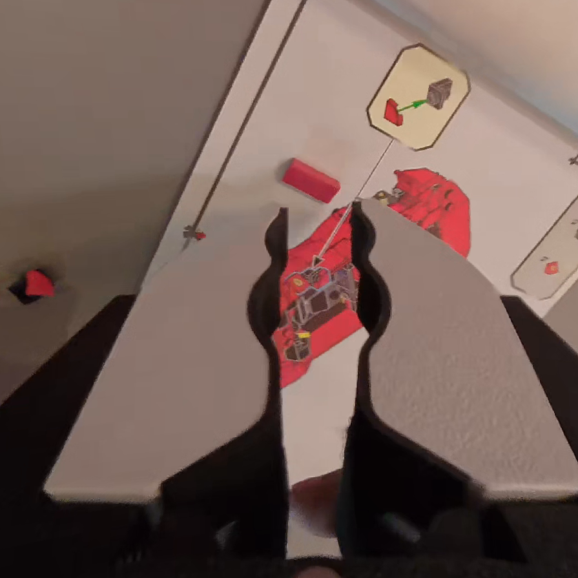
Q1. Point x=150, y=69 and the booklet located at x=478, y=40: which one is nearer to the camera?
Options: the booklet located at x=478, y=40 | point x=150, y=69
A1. the booklet located at x=478, y=40

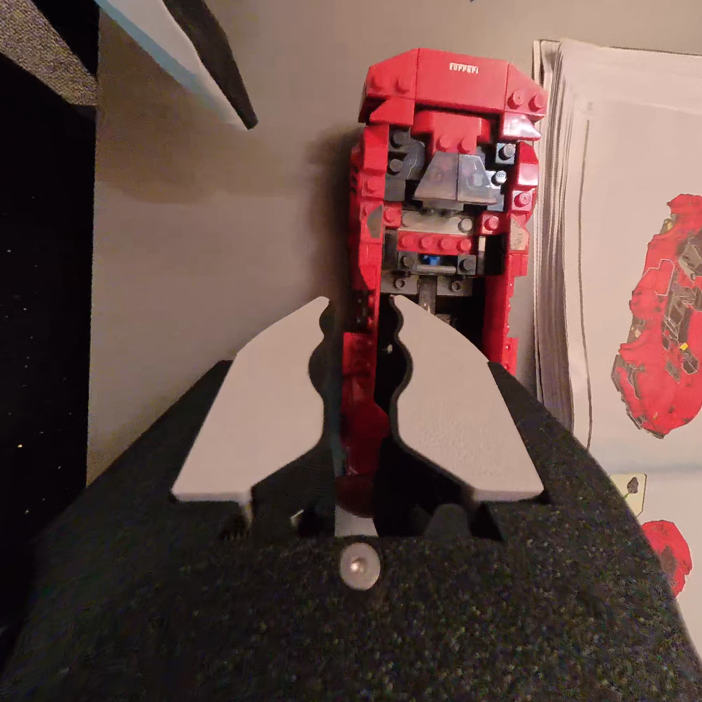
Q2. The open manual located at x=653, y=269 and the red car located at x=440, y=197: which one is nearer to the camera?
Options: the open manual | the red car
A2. the red car

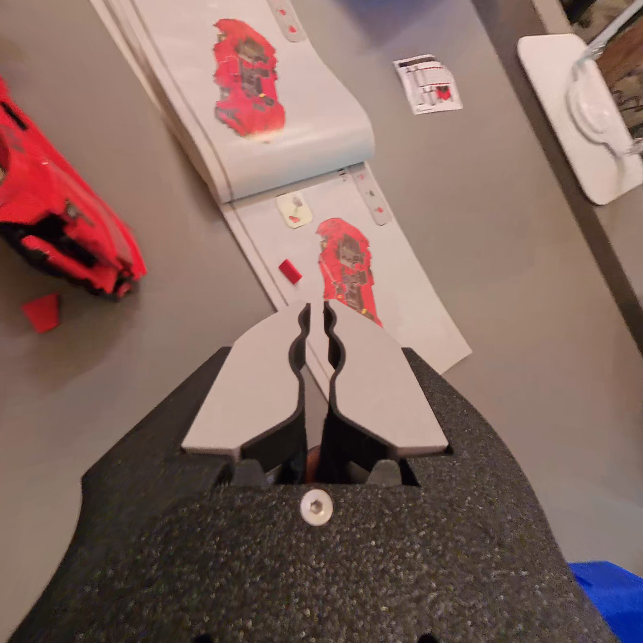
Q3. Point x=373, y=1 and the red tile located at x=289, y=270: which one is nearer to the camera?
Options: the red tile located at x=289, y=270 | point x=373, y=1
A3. the red tile located at x=289, y=270

